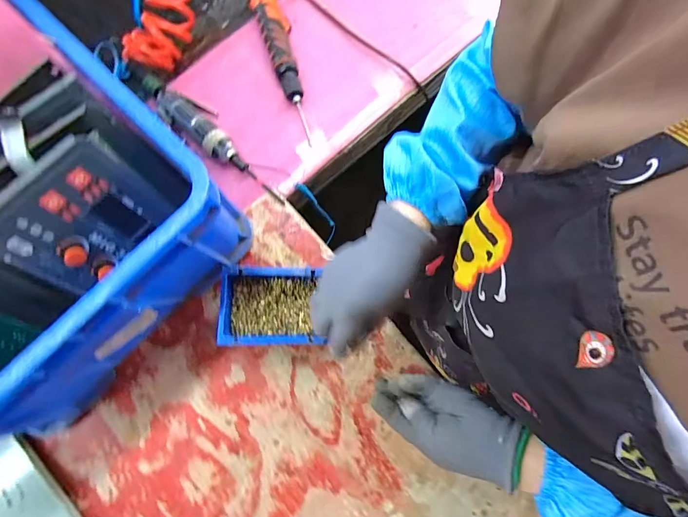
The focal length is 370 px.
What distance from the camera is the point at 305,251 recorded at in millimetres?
566

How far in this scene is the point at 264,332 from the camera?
49.8 cm

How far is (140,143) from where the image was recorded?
41.5cm

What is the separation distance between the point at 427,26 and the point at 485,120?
16.39 inches

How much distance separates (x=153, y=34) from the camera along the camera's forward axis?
57.2cm

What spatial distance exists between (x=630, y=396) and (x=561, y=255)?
2.96 inches

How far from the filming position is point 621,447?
193 mm

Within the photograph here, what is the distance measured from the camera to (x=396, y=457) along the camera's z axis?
51.6 centimetres

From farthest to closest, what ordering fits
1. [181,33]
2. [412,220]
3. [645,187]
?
[181,33]
[412,220]
[645,187]

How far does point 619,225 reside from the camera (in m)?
0.18

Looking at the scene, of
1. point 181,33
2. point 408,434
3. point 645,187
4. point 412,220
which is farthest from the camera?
point 181,33

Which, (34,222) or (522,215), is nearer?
(522,215)

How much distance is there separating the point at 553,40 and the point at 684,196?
15.0 cm

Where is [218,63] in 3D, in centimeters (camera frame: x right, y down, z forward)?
(-21.3, -33.1, 62.9)

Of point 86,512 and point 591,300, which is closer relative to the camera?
point 591,300

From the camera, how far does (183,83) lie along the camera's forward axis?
62.7 cm

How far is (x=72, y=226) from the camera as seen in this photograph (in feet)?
1.29

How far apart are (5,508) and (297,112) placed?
2.299 ft

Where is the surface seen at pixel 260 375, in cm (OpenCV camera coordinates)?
(-12.2, 17.0, 53.8)

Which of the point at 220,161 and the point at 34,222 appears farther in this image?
the point at 220,161

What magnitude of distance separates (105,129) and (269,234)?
0.815 feet

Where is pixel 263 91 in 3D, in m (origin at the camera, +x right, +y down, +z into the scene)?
(-0.133, -0.275, 0.612)

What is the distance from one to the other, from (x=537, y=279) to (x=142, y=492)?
58.4 cm
